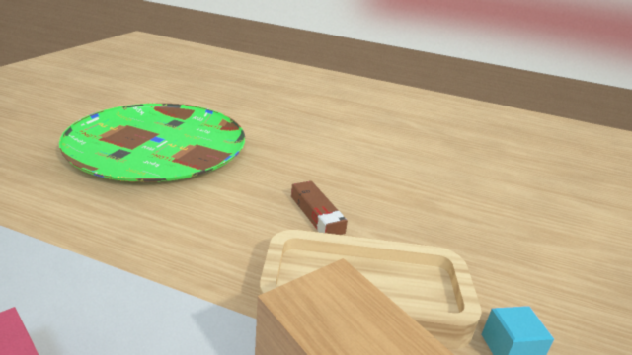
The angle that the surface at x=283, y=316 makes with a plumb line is 89 deg.
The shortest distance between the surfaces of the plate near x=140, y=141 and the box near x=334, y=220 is 6.2cm.
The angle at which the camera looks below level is 30 deg.
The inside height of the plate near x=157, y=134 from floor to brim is 0.8cm.
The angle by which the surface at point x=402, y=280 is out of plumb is 90 deg.
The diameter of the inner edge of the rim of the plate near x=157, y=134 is 15.0cm.
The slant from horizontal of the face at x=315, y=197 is 0 deg.
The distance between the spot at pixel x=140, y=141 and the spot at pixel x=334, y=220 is 20.1cm.
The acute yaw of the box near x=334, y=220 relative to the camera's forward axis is 30 deg.
